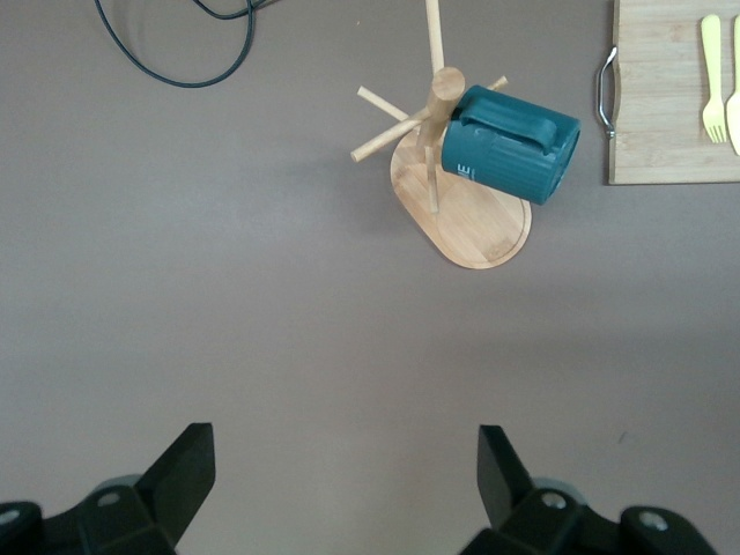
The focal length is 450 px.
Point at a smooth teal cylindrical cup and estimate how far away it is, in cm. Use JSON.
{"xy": [507, 143], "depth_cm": 36.0}
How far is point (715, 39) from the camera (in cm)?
56.1
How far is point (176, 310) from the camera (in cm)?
64.7
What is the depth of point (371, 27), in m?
0.600
